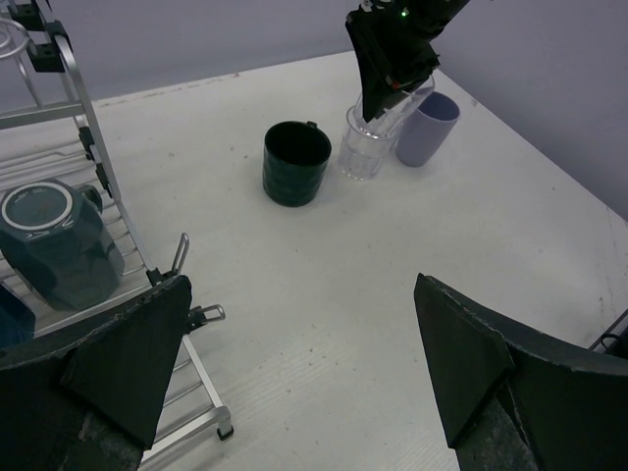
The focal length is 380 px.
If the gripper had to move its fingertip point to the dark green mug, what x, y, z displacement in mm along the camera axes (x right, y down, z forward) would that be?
[-24, -152, 403]

